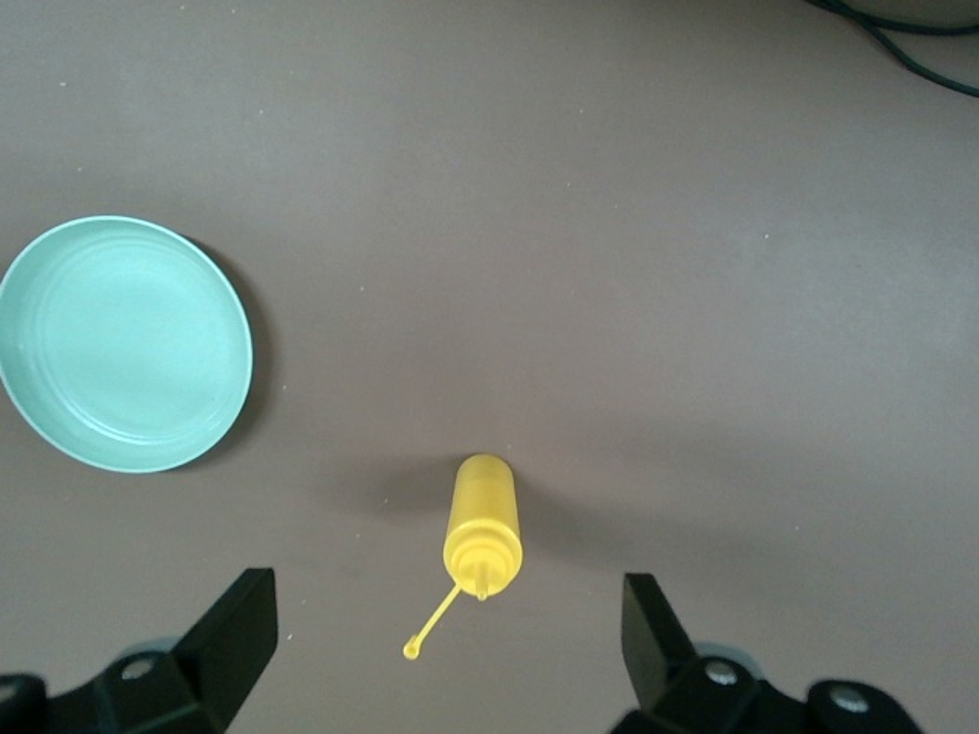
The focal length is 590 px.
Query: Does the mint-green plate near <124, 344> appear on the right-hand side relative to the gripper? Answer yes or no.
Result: no
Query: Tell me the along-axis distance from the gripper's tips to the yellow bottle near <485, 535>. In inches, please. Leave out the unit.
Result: 7.2
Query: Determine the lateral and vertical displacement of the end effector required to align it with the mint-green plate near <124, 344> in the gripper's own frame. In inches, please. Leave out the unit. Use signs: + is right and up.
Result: -11.1, 1.7
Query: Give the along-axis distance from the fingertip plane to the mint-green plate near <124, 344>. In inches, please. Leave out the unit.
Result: 12.5
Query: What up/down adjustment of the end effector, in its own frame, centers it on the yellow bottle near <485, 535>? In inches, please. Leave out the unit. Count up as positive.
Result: -2.4
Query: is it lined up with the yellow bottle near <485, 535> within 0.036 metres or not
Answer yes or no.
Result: no
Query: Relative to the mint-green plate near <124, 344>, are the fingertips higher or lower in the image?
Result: lower
